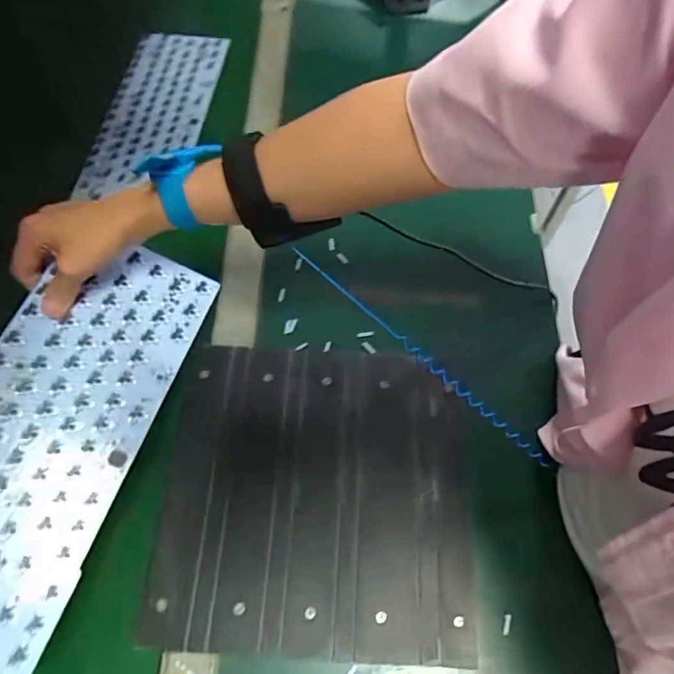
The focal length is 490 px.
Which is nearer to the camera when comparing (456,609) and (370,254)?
(456,609)

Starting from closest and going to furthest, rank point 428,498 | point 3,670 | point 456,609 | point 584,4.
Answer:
point 584,4 < point 3,670 < point 456,609 < point 428,498

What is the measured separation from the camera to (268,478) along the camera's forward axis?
0.404 meters

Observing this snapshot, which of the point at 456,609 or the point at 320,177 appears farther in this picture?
the point at 456,609

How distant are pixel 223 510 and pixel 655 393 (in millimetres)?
318

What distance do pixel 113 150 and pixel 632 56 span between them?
57.9 centimetres

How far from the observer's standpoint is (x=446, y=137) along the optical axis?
264 millimetres

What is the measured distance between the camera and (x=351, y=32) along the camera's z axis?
0.749 meters

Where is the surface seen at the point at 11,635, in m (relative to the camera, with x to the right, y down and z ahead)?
(-0.208, 0.191, 0.303)

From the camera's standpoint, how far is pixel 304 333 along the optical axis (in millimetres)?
483

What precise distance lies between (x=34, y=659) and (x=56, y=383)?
0.598 ft

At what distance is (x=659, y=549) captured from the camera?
19.9 centimetres

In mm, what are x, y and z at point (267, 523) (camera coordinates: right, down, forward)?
(-57, 153, 392)

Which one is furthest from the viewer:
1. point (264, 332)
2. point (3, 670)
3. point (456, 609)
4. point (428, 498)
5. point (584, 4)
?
point (264, 332)

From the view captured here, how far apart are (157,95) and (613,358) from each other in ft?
2.157

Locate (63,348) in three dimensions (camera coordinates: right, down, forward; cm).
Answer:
(-20.6, 1.0, 37.2)

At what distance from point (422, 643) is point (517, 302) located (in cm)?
31.4

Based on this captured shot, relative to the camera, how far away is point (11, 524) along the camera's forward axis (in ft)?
1.062

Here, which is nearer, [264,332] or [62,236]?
[62,236]

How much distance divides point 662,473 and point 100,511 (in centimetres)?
34.6

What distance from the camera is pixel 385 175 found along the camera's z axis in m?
0.323

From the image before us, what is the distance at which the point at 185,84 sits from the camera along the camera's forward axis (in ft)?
2.207

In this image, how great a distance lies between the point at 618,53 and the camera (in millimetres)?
199
